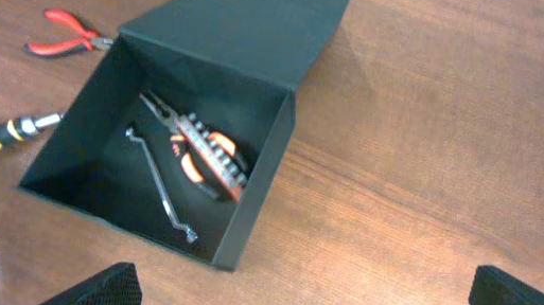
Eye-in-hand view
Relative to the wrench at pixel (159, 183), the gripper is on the right.
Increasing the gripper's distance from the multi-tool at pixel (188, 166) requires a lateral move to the right.
